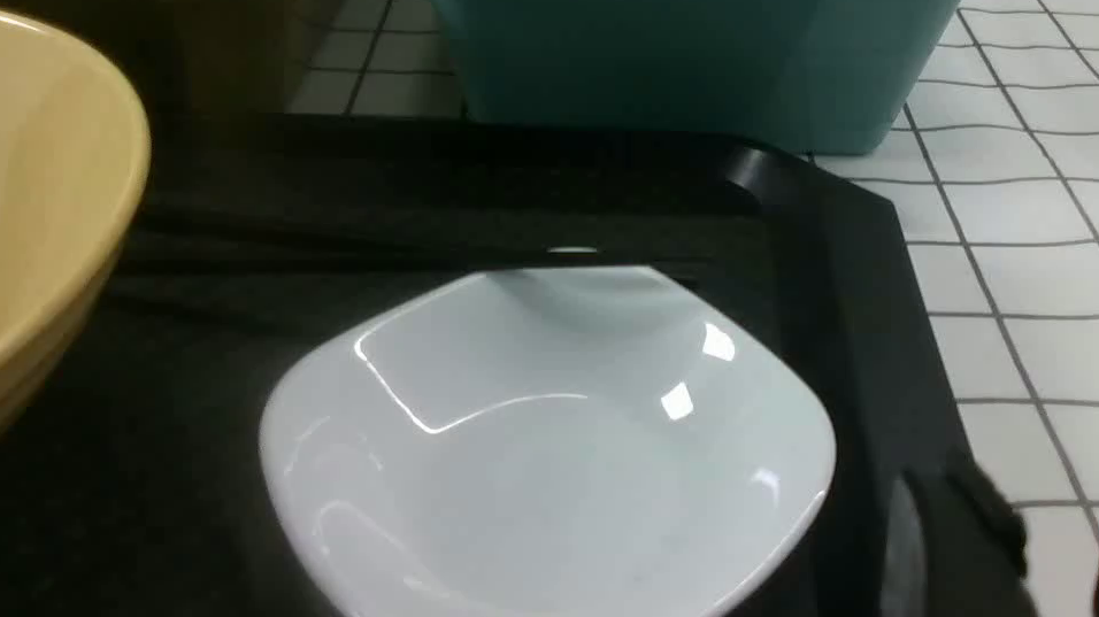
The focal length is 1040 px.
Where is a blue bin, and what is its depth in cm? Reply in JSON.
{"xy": [763, 47], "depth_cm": 36.8}
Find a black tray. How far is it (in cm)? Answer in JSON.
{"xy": [99, 553], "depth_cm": 25.9}
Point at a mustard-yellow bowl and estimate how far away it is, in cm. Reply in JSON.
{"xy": [22, 125], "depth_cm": 28.1}
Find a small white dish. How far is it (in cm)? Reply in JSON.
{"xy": [548, 447], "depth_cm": 27.8}
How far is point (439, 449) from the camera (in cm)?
27.2
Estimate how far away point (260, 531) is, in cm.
26.4
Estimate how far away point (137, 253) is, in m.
0.349
